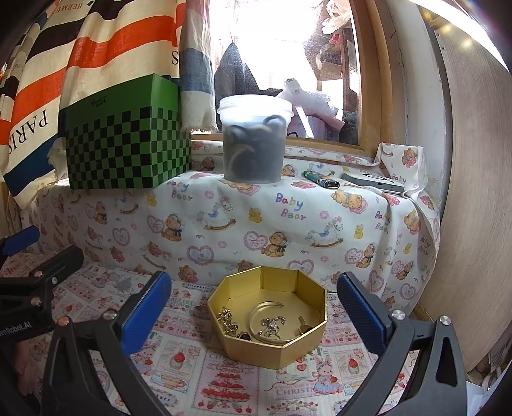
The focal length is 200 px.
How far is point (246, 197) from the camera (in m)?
0.21
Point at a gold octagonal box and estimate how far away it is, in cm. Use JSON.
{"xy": [307, 336], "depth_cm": 13.9}
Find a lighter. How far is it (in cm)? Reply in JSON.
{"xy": [322, 179], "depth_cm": 23.5}
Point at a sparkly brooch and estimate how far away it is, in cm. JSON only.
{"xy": [272, 325], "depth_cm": 19.2}
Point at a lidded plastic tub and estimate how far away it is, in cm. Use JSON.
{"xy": [254, 141], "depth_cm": 21.1}
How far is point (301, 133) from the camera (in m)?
0.38
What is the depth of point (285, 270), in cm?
23.9
